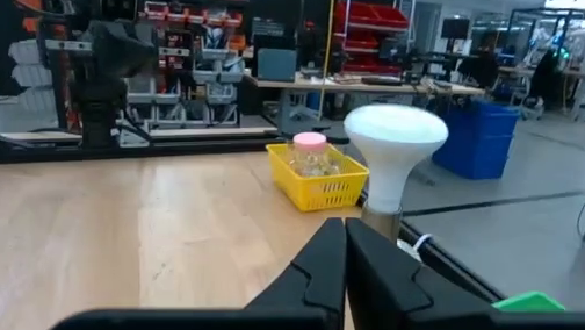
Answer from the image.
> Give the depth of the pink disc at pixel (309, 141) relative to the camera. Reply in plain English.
Estimated at 0.57 meters.
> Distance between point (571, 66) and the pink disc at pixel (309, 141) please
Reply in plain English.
The distance is about 5.60 meters.
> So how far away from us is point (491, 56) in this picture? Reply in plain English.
That's 4.67 meters.
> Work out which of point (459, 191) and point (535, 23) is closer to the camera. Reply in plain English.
Point (459, 191) is closer.
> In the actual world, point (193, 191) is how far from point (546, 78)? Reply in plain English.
Looks like 5.60 meters.
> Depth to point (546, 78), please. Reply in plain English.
Roughly 4.80 meters.
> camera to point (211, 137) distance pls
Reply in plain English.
Somewhere near 0.78 meters.
